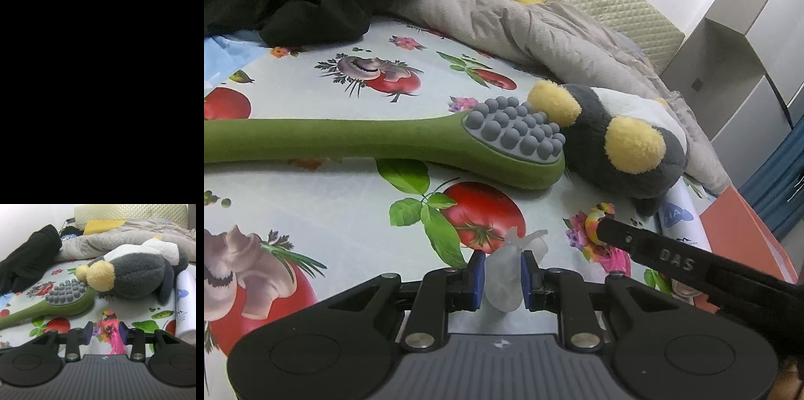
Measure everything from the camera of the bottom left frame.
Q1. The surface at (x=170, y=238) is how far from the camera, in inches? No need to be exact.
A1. 14 in, roughly.

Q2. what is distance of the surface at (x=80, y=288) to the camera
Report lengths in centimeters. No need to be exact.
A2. Somewhere near 23 cm.

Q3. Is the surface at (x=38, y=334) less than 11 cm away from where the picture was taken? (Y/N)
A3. N

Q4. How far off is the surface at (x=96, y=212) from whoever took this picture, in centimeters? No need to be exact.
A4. Around 131 cm.

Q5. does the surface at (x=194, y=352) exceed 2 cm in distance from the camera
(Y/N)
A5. Y

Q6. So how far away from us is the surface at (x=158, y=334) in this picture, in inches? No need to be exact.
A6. I'd say 3 in.

